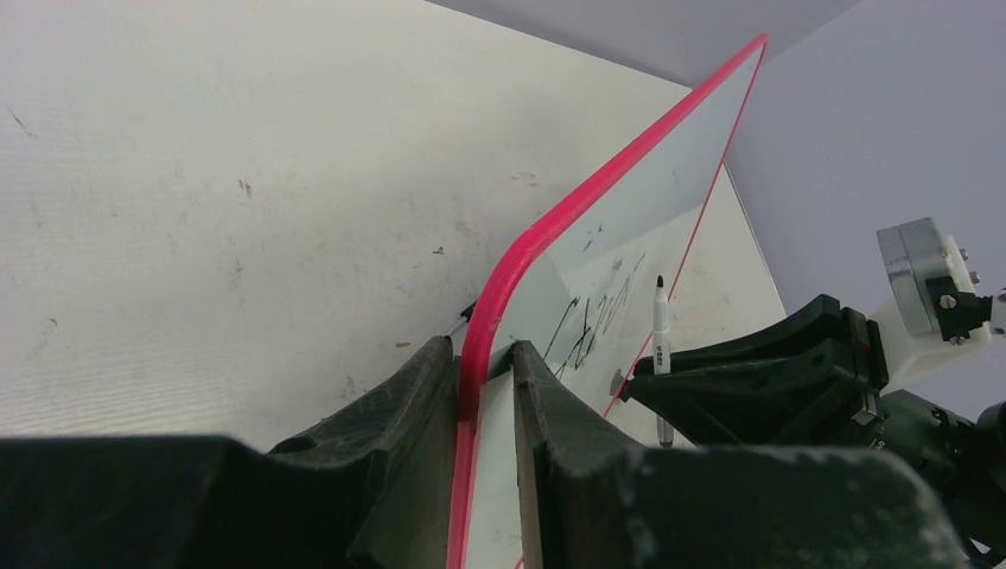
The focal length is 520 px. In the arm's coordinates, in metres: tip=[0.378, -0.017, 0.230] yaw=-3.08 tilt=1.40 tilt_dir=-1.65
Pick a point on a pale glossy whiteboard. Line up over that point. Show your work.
Pale glossy whiteboard: pixel (567, 295)
Where the gripper would land: (482, 349)
Error right in the picture ≈ 0.029 m
Error up in the picture ≈ 0.023 m
Picture right, in the arm's axes = (cos(yaw), sin(yaw)) = (cos(-3.08), sin(-3.08)) = (-0.998, -0.062)
Picture up, in the arm's axes = (-sin(yaw), cos(yaw)) = (0.062, -0.998)
Move = error right × picture right + error up × picture up = 0.029 × (-0.998, -0.062) + 0.023 × (0.062, -0.998) = (-0.028, -0.025) m
Target = tip + move = (0.378, -0.017) + (-0.028, -0.025) = (0.350, -0.042) m
Distance to move = √((-0.028)² + (-0.025)²) = 0.038 m
Already lined up (within 0.02 m)? 0.038 ≥ 0.02, so no
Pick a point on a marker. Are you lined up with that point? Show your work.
Marker: pixel (661, 358)
Where the gripper would land: (482, 349)
Error right in the picture ≈ 0.188 m
Error up in the picture ≈ 0.057 m
Picture right, in the arm's axes = (cos(yaw), sin(yaw)) = (cos(-3.08), sin(-3.08)) = (-0.998, -0.062)
Picture up, in the arm's axes = (-sin(yaw), cos(yaw)) = (0.062, -0.998)
Move = error right × picture right + error up × picture up = 0.188 × (-0.998, -0.062) + 0.057 × (0.062, -0.998) = (-0.184, -0.069) m
Target = tip + move = (0.378, -0.017) + (-0.184, -0.069) = (0.194, -0.086) m
Distance to move = √((-0.184)² + (-0.069)²) = 0.197 m
Lined up (within 0.02 m)? 0.197 ≥ 0.02, so no
